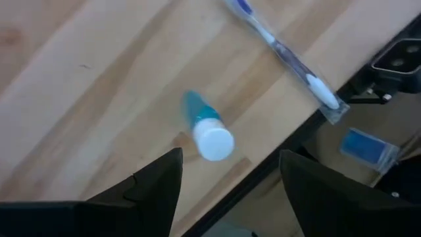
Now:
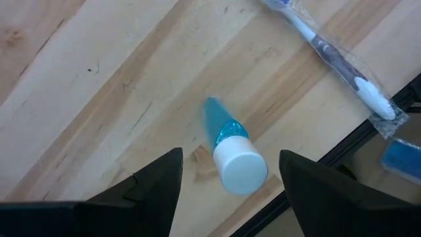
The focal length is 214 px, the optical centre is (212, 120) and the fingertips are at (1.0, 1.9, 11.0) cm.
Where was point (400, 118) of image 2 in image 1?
[342, 107]
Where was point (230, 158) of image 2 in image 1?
[204, 133]
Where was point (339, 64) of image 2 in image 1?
[294, 63]
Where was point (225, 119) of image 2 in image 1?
[203, 106]
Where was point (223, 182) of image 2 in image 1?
[201, 154]
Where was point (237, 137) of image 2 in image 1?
[211, 119]
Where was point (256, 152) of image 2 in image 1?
[224, 128]
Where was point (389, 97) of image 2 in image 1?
[334, 91]
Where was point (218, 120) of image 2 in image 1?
[197, 109]
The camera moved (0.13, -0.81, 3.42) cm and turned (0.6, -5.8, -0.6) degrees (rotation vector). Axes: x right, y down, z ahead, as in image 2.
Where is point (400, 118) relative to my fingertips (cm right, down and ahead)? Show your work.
In image 1: (342, 107)
Lens distortion: small
Without the rotation = (342, 107) rotated by (-0.6, 5.8, 0.6) degrees = (374, 110)
Disparity in x = 374 - 400 = -26 px
Pixels from centre = 374 - 212 = 162 px
Depth = (focal length * move right - pixels from centre * move ahead) / disparity = (214 * 0.13 - 162 * 3.42) / (-26) = (27.82 - 554.04) / (-26) = -526.22 / (-26) = 20.2 cm
Right of the camera ≈ 18.0 cm
Down from the camera ≈ -0.2 cm
From the fingertips = (right, down, depth) - fingertips = (18.0, -0.2, 20.2) - (1.0, 1.9, 11.0) = (17.0, -2.1, 9.2) cm
Would the fingertips close on that exact spot? no
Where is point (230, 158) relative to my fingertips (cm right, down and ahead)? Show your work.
In image 1: (204, 133)
Lens distortion: small
Without the rotation = (204, 133) rotated by (-0.6, 5.8, 0.6) degrees = (226, 135)
Disparity in y = 135 - 158 = -23 px
Pixels from centre = 135 - 120 = 15 px
Depth = (focal length * move down - pixels from centre * move ahead) / disparity = (214 * (-0.81) - 15 * 3.42) / (-23) = (-173.34 - 51.3) / (-23) = -224.64 / (-23) = 9.8 cm
Right of the camera = (x - centre x) * depth / focal length = (230 - 212) * 9.8 / 214 = 0.8 cm
Down from the camera = (y - centre y) * depth / focal length = (158 - 120) * 9.8 / 214 = 1.7 cm
From the fingertips = (right, down, depth) - fingertips = (0.8, 1.7, 9.8) - (1.0, 1.9, 11.0) = (-0.2, -0.2, -1.2) cm
Would the fingertips close on that exact spot? yes
